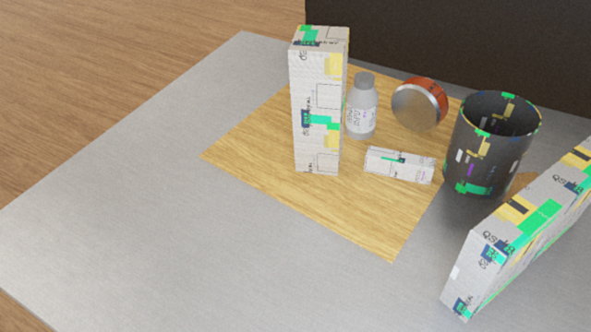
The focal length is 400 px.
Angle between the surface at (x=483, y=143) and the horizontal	90°
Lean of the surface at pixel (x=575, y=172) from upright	90°
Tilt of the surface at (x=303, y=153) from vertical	0°
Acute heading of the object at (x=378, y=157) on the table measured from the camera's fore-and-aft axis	67°
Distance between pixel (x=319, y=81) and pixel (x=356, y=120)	154 millimetres
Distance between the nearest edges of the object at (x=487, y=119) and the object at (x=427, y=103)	19 millimetres
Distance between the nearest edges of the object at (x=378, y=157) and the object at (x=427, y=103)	71 millimetres
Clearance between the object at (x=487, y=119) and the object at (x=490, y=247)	46 millimetres
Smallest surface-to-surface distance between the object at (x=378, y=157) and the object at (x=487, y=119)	15 millimetres
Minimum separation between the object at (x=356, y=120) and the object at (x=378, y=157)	46 millimetres
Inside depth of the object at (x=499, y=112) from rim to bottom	111 millimetres
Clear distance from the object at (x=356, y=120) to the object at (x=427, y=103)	29 millimetres
